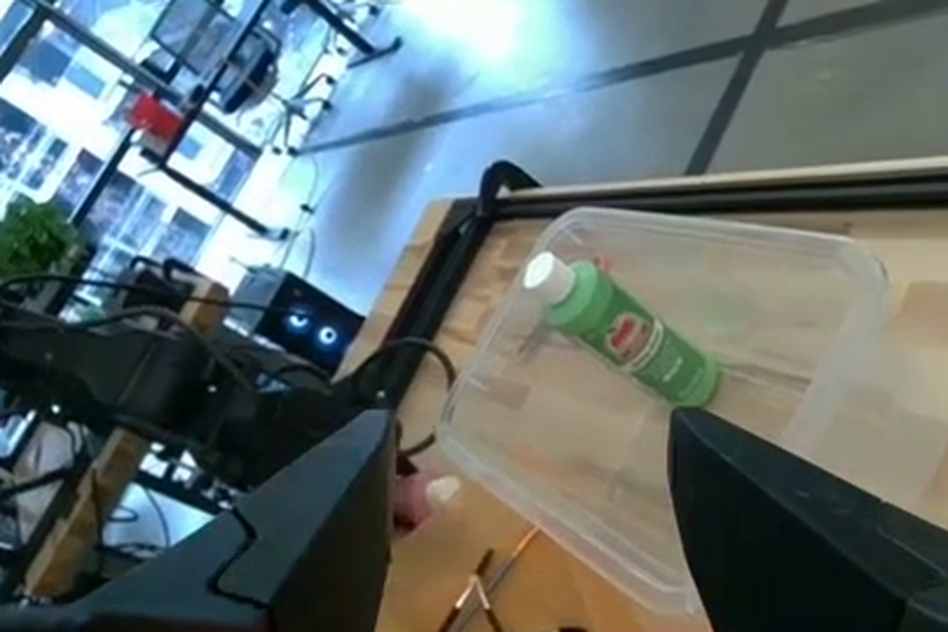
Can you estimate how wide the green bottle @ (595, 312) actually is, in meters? ~0.043 meters
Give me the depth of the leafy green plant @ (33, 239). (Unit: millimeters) ~1706 millimeters
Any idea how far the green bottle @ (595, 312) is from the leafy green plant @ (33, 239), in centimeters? ~163.3 centimeters
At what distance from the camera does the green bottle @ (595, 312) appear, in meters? ~0.483 meters
